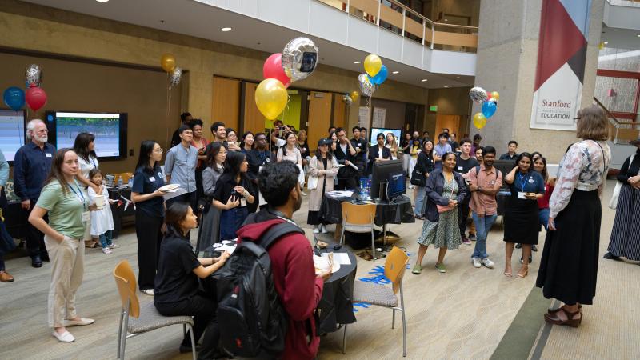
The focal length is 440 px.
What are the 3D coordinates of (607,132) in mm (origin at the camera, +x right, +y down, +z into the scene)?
(2508, -415, 3830)

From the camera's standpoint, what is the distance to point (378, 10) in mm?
10922

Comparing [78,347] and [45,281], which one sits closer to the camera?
[78,347]

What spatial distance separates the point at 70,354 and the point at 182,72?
277 inches

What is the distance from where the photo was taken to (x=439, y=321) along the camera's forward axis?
14.2 ft

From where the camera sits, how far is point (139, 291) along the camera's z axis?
4.60m

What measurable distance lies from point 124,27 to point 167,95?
5.65 ft

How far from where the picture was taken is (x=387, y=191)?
618cm

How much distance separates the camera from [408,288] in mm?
5160

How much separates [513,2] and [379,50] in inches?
169

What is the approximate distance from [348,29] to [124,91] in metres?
4.91

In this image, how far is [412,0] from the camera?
56.8 ft

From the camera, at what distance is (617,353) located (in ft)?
12.3

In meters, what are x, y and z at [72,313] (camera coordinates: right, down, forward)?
(-2.17, 1.17, 3.85)

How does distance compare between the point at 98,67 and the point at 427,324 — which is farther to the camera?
the point at 98,67

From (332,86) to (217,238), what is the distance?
33.2 ft

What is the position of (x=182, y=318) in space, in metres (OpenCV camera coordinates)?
(-0.97, 0.97, 3.08)

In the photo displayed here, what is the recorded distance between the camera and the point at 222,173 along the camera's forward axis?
487cm

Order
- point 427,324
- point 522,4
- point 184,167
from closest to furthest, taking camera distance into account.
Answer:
point 427,324, point 184,167, point 522,4

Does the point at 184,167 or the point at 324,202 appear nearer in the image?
the point at 184,167

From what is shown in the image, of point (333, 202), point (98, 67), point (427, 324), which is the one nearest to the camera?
point (427, 324)

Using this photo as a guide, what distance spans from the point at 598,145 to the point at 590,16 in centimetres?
1049

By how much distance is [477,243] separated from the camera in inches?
240
